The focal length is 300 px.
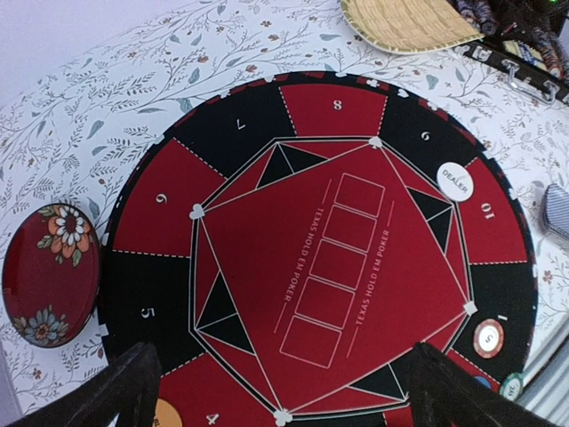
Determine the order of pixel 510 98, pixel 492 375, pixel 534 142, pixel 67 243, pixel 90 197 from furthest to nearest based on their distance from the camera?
1. pixel 510 98
2. pixel 534 142
3. pixel 90 197
4. pixel 67 243
5. pixel 492 375

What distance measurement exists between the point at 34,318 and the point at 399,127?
46.7 cm

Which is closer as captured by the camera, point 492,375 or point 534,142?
point 492,375

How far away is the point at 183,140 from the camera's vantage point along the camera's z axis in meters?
0.321

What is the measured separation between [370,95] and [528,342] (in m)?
0.344

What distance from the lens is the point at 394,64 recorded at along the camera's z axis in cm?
36.9

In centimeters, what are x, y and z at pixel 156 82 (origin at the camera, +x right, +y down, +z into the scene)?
(-16.8, -17.1, 36.0)

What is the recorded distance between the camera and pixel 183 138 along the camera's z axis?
0.323 meters

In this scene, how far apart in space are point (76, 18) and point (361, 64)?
0.454 m

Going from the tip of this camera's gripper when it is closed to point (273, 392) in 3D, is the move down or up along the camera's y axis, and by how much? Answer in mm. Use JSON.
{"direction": "down", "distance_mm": 106}

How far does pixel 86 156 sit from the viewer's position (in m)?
0.321

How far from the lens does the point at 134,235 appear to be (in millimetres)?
282

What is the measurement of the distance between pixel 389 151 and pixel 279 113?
130 millimetres

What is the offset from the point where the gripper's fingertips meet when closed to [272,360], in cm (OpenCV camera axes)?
(-0.9, 7.8, 14.6)

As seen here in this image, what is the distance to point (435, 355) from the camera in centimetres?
7.9

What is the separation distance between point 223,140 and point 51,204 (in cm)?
23.1

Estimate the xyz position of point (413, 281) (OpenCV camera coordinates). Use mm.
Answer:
(124, 68, 262)

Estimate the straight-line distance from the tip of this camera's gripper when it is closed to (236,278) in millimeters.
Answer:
178

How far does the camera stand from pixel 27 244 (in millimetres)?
269

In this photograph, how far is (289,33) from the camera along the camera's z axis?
0.392m

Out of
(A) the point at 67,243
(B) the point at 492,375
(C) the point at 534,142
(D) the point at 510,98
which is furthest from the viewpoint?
(D) the point at 510,98

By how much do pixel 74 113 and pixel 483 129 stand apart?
0.564 meters

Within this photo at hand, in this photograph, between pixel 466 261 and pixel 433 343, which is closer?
pixel 433 343

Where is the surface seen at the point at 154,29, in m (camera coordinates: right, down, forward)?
(-0.210, -0.295, 0.409)

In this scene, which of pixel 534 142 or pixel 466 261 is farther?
pixel 534 142

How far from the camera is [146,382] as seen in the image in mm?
82

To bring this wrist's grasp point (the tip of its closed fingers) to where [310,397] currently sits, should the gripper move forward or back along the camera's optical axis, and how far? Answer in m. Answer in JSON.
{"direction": "forward", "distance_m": 0.133}
